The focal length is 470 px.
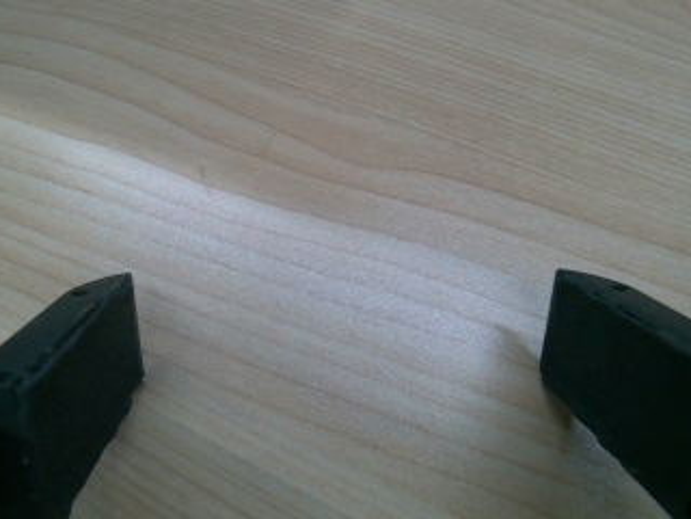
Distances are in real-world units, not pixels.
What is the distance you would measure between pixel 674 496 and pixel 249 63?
140mm

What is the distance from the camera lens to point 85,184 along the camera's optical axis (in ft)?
0.38

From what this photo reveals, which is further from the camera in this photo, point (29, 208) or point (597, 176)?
point (597, 176)

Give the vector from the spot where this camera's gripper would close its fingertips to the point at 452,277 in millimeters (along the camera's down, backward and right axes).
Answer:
(-2, -1, 27)

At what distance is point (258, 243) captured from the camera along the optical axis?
11.3 cm

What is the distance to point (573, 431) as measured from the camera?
99 millimetres

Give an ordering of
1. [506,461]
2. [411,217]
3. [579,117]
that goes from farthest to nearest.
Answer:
[579,117], [411,217], [506,461]

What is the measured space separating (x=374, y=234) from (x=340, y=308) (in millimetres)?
22

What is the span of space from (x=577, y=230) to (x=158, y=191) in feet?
0.35

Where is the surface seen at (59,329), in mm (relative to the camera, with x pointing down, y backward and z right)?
(10, -62, -40)

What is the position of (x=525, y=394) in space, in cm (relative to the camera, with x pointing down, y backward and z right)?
(2.8, -10.2, 3.7)

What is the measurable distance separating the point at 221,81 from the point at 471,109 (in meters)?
0.07

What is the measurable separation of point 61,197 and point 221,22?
0.260ft

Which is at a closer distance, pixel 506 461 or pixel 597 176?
pixel 506 461

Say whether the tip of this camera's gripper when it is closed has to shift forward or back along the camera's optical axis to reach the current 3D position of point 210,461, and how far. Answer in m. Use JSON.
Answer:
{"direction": "back", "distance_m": 0.023}

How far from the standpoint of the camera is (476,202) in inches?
4.91

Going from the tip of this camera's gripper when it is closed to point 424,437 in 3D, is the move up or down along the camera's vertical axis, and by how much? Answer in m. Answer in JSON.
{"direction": "down", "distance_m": 0.029}

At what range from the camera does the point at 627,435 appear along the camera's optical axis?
72 mm

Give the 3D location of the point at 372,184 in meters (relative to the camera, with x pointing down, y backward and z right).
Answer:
(-0.020, -0.125, 0.007)

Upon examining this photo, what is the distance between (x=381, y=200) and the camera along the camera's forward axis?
123 millimetres

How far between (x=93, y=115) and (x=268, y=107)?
5.0 cm

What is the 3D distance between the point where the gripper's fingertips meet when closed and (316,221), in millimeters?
18

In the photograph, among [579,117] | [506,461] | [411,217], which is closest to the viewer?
[506,461]

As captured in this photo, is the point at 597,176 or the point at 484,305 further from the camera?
the point at 597,176

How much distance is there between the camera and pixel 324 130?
0.13 metres

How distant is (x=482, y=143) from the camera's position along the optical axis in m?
0.14

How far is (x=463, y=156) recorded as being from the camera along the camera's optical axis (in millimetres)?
132
